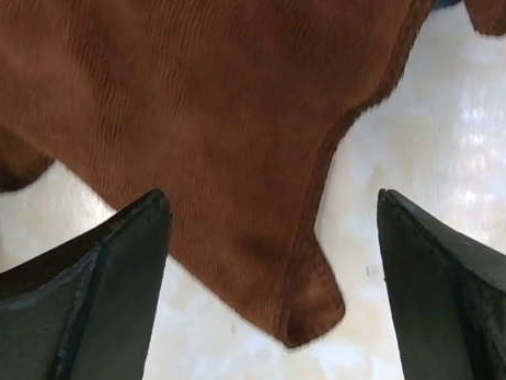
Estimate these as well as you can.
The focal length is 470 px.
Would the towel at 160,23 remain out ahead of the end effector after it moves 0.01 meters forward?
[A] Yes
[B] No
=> A
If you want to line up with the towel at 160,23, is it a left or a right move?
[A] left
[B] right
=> A
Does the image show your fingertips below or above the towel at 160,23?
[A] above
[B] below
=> B
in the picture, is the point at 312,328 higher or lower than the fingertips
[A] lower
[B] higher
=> A
